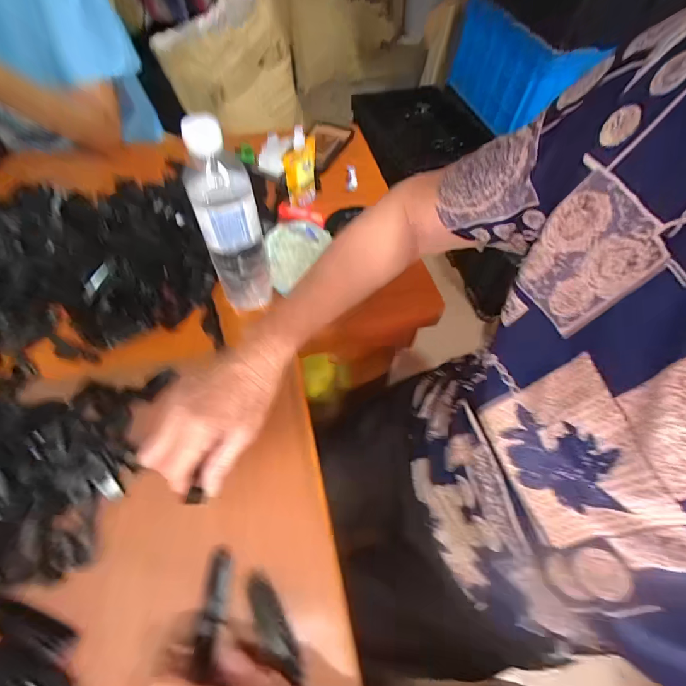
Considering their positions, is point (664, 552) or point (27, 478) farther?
point (27, 478)

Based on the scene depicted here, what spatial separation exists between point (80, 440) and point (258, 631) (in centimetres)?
24.4

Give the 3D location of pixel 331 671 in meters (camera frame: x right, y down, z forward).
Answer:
(-0.009, 0.253, 0.273)

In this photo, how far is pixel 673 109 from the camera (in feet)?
0.556

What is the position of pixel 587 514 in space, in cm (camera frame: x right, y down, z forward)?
(16.0, 11.3, 23.3)

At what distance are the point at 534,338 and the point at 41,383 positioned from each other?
1.645 ft

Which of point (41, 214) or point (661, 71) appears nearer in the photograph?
point (661, 71)

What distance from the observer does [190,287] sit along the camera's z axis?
441 mm

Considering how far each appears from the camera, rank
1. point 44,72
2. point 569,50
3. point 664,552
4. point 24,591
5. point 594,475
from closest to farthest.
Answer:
point 664,552, point 594,475, point 24,591, point 44,72, point 569,50

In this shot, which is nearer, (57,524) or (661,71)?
(661,71)

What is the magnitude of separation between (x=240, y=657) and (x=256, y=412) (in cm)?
17.5

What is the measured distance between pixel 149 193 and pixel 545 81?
134.2 centimetres

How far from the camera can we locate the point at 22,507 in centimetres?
31.3

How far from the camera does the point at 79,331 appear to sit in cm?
41.4

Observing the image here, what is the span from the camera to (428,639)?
36.4cm

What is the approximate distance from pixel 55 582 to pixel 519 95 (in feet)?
5.502

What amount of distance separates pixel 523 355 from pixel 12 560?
0.466m

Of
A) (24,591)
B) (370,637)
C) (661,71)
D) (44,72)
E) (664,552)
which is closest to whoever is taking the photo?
(661,71)

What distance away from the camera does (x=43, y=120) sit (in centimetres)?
54.5

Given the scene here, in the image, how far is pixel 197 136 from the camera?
304mm

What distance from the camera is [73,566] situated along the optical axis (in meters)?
0.301

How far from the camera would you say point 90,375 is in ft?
1.286

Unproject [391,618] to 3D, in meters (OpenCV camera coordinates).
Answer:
(0.051, 0.291, 0.374)
